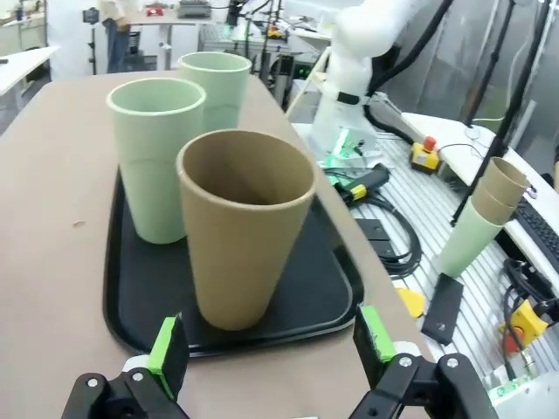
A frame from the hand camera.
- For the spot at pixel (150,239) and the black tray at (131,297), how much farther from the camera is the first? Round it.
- approx. 0.05 meters
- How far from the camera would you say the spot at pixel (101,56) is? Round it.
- approx. 2.37 meters
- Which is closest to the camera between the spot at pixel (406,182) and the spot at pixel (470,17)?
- the spot at pixel (406,182)
